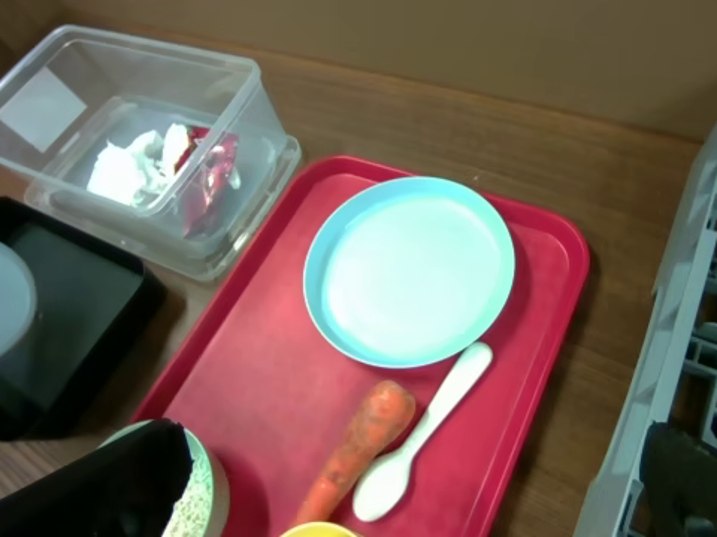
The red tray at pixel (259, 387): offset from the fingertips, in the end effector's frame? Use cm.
13.2 to the left, then 19.3 down, then 26.0 forward

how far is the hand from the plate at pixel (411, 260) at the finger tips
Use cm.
34.4

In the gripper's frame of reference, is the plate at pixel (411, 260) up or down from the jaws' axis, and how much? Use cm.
10.4 down

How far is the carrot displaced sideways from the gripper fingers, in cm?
2.1 to the left

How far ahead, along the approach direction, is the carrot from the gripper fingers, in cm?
19.8

